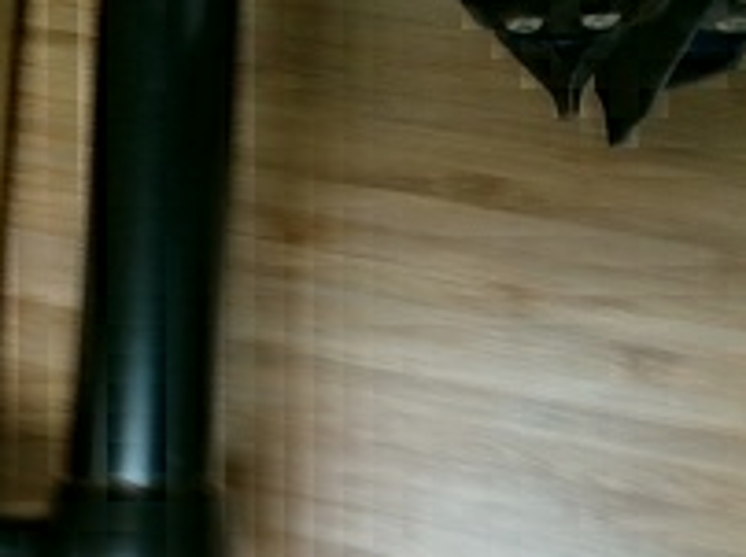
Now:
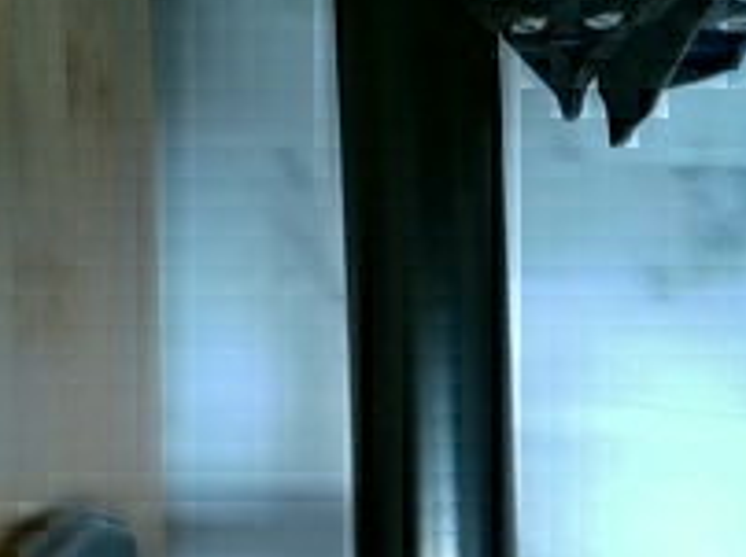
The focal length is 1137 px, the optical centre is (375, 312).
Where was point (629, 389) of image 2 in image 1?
out of view
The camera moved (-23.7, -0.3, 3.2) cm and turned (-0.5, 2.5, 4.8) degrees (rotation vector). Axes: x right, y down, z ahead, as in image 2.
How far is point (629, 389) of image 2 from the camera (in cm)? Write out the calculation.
In image 1: out of view, so can't triangulate
Estimated depth ≈ 23.0 cm
